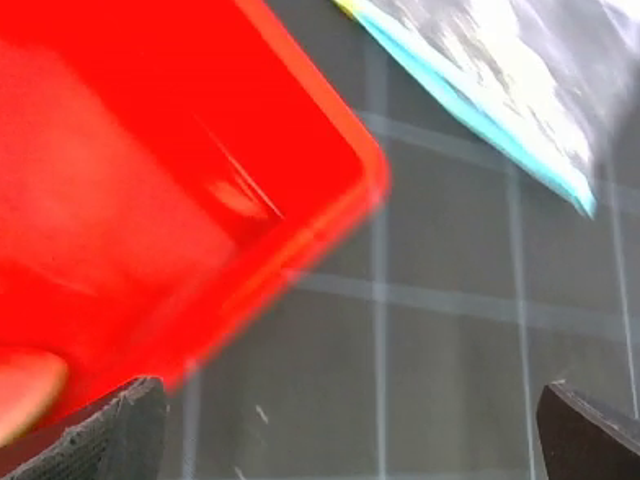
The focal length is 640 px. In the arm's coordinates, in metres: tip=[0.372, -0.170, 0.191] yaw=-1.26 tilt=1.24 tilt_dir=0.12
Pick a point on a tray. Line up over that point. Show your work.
Tray: pixel (90, 206)
Spot straight below the gripper: (171, 463)
Error right in the picture ≈ -0.049 m
Error up in the picture ≈ 0.115 m
Picture right, in the arm's axes = (cos(yaw), sin(yaw)) = (cos(-1.26), sin(-1.26)) = (0.306, -0.952)
Picture up, in the arm's axes = (-sin(yaw), cos(yaw)) = (0.952, 0.306)
Move = error right × picture right + error up × picture up = -0.049 × (0.306, -0.952) + 0.115 × (0.952, 0.306) = (0.094, 0.082) m
New position = tip + move = (0.372, -0.170) + (0.094, 0.082) = (0.466, -0.088) m
Distance to move = √(0.094² + 0.082²) = 0.125 m
Already lined up (within 0.02 m)? 0.125 ≥ 0.02, so no
